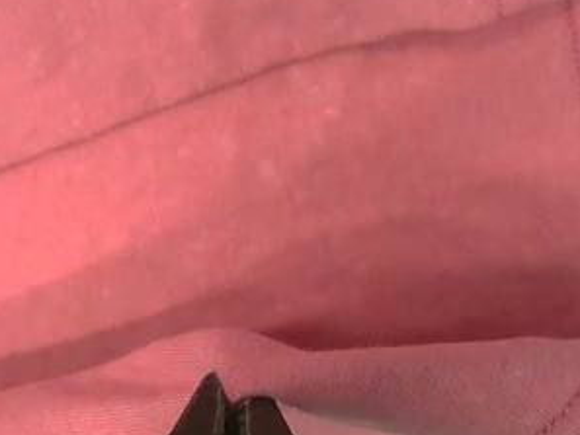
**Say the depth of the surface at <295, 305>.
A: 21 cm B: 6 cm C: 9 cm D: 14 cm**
A

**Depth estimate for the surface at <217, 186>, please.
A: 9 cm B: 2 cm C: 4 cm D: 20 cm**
D

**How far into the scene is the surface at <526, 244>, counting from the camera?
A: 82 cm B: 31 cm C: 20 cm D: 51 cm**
C

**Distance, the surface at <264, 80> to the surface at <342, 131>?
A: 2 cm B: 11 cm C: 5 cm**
A

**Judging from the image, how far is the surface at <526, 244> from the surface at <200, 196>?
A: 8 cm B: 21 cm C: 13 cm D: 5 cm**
A

